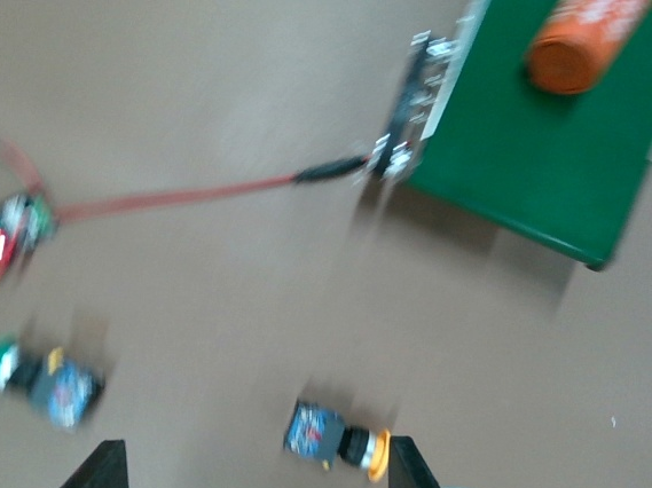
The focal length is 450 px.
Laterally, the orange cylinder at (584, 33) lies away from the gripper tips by 19.0 centimeters to the right.
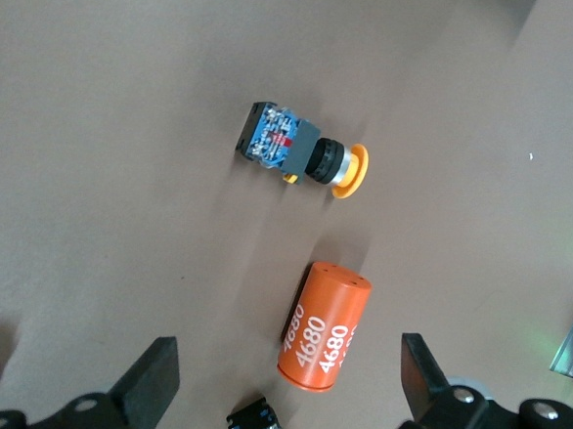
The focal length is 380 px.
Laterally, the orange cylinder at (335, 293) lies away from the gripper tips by 2.3 centimeters to the right.
